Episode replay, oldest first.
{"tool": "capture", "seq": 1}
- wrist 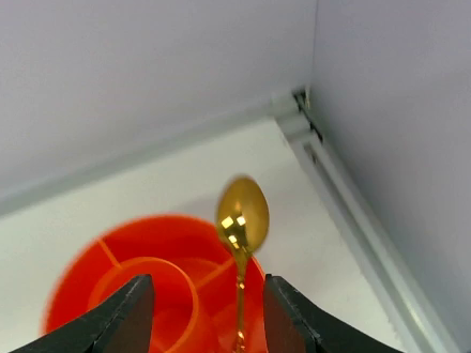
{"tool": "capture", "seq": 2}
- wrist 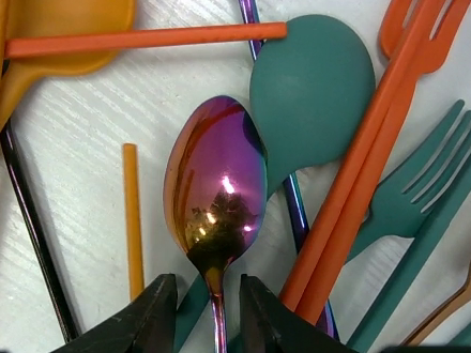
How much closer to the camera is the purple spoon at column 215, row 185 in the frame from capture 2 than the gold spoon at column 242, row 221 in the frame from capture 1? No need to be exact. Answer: 13 centimetres
